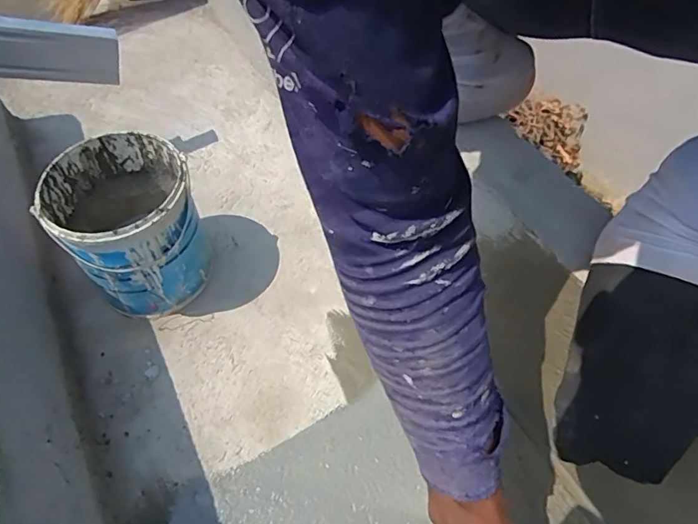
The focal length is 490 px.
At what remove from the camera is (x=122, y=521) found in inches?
20.16

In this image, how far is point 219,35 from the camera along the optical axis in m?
1.05

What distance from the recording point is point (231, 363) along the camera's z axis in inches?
25.04

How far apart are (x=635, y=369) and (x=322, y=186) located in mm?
273

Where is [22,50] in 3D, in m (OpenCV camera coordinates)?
(-0.448, -0.289, 0.637)

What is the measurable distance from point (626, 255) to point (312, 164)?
0.861 feet

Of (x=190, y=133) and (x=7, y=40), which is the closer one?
(x=7, y=40)

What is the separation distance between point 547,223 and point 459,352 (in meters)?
0.20

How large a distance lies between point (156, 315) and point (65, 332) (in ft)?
0.40

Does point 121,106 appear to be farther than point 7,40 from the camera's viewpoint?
Yes

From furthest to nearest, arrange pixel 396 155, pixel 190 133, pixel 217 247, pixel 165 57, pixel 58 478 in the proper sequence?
pixel 165 57
pixel 190 133
pixel 217 247
pixel 58 478
pixel 396 155

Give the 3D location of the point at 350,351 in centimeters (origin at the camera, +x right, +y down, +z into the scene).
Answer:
(0.0, 12.0, 65.0)

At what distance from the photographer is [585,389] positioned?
39.0 cm

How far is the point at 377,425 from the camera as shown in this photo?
0.59 meters

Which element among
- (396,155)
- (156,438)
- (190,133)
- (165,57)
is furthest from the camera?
(165,57)

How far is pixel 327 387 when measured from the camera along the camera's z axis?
2.046 feet

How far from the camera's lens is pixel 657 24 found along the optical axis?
41.5 centimetres

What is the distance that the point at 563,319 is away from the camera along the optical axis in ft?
1.55

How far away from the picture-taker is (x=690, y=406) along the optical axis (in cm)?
37.4

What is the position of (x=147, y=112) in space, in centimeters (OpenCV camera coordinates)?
(-38.8, -28.5, 91.2)

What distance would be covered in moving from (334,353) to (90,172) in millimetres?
411

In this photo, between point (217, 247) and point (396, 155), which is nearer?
point (396, 155)

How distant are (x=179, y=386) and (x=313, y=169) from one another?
43.9cm
